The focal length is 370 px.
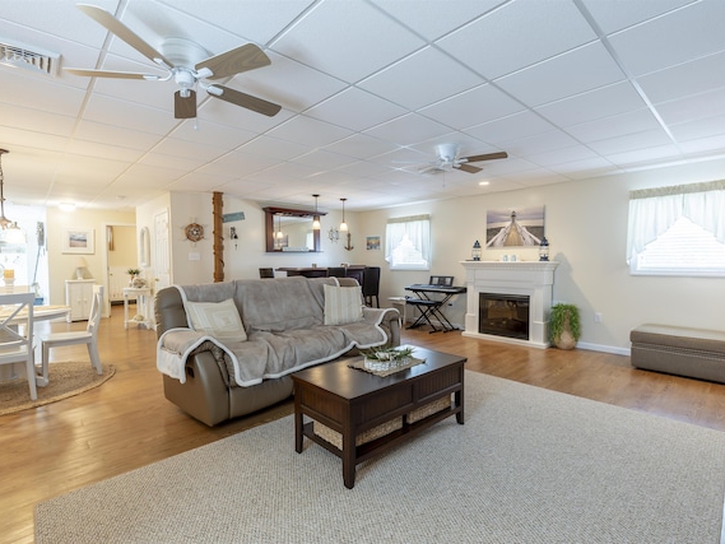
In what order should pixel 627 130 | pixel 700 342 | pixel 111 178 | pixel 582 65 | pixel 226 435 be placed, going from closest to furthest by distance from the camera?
1. pixel 582 65
2. pixel 226 435
3. pixel 627 130
4. pixel 700 342
5. pixel 111 178

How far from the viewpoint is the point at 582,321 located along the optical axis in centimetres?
505

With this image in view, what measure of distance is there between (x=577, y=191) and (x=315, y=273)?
4.31 metres

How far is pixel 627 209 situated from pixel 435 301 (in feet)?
9.84

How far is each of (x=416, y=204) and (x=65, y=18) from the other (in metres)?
5.85

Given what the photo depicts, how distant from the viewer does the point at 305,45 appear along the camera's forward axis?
185cm

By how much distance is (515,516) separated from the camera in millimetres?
1720

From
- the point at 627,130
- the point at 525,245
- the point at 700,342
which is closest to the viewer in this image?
the point at 627,130

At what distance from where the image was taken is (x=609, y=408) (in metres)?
2.96

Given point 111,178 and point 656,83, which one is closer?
point 656,83

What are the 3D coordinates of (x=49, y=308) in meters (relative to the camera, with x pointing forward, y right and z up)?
(3.64, -3.11, -0.37)

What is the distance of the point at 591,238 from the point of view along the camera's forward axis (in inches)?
194

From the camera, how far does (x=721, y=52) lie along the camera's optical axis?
194cm

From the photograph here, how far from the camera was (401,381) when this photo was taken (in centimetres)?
220

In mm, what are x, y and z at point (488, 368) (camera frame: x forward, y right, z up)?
(4043, 1383, -1061)

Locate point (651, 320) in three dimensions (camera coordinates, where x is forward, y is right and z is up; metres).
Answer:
(4.49, 3.51, -0.59)

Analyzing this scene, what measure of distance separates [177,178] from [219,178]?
0.54 m

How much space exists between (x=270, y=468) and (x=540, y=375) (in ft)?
9.65

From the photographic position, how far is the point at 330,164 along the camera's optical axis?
420cm

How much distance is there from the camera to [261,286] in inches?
145

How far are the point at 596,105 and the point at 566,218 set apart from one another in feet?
9.40

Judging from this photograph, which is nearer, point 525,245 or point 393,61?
point 393,61

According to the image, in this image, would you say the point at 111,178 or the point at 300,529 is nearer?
the point at 300,529
